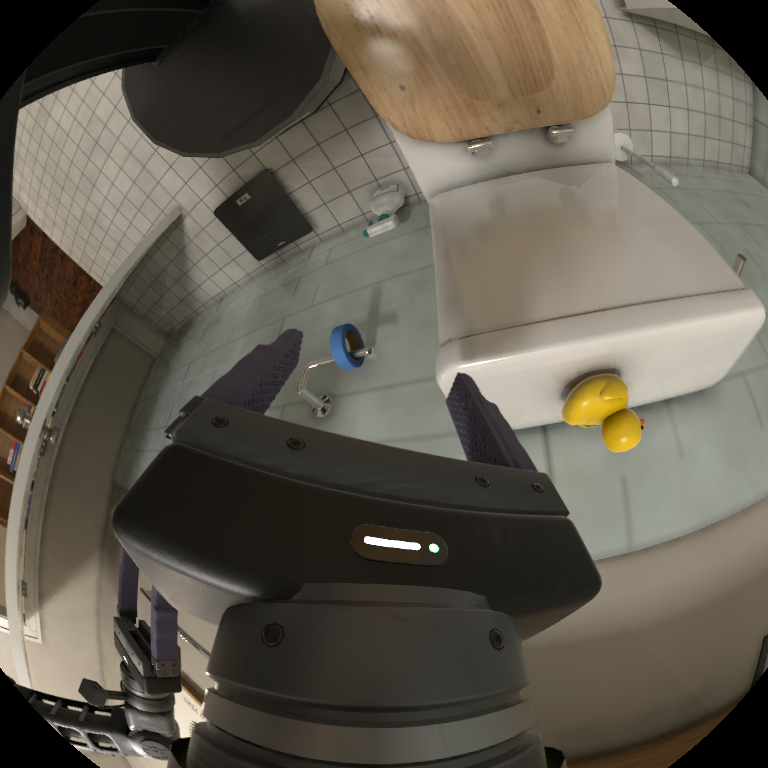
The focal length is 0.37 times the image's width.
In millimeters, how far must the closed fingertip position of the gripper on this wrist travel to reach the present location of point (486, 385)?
124

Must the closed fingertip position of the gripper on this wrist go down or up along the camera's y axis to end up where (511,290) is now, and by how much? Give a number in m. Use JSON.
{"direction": "up", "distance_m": 0.083}

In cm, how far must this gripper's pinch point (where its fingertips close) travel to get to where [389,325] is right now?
41.0

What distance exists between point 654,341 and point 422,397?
0.345 metres

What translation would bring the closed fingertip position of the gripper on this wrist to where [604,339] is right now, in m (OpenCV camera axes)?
(0.188, -0.027, 0.003)

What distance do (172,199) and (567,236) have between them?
128.5cm

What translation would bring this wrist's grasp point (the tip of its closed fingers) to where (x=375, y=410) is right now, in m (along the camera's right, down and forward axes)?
(-0.010, 0.056, 0.306)

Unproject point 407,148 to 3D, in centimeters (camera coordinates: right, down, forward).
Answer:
(4.0, -40.5, 37.7)

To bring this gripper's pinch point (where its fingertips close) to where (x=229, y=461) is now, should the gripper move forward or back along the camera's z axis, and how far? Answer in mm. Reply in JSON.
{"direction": "back", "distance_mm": 131}

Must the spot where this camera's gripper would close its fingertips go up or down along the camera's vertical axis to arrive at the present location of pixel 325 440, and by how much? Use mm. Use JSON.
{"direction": "down", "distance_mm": 25}

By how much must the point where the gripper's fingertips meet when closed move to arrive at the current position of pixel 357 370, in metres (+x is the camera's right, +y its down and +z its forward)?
(-0.047, -0.016, 0.372)

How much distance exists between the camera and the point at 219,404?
70 mm

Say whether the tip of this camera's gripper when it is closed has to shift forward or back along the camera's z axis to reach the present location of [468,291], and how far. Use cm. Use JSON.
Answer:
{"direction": "forward", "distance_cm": 9.7}

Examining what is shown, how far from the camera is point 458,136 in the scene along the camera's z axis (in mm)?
317

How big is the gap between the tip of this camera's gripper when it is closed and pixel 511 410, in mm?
190

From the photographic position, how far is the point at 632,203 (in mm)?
235

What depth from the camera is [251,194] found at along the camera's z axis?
775 mm

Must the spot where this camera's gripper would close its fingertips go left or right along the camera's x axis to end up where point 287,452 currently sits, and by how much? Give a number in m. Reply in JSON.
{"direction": "left", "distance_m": 0.018}

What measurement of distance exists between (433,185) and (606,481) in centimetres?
55.0

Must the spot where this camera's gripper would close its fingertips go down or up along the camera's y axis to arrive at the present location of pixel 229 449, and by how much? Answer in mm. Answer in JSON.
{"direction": "down", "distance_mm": 25}
